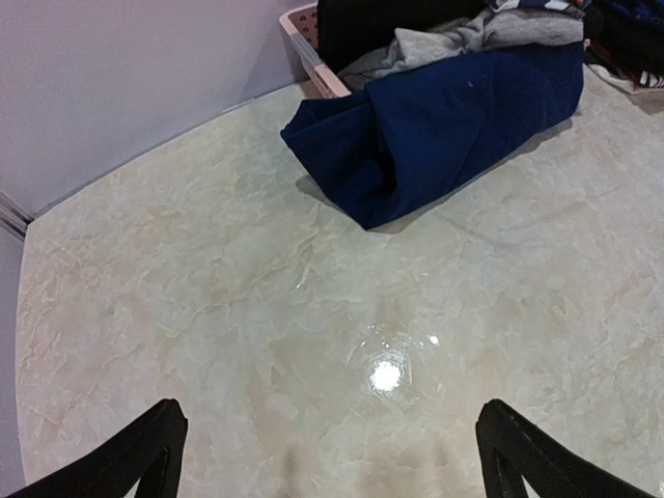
[request] Check whether the navy garment at (390, 147) sits less than 84 millimetres away from the jaw tips.
[reply] No.
[request] How far left or right of the fingertips is the pink basket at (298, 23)? Use mm.
[reply] Left 37 millimetres.
[request] Along the line the hand is pointing, how far ahead of the fingertips does the pink basket lie? Use mm.
[reply] 350 millimetres.
[request] Does aligning the hand with the cloth at (510, 28) involve moving right?
[reply] Yes.
[request] How far must the end effector move forward until its tips are level with the cloth at (510, 28)? Use mm.
[reply] 213 millimetres.
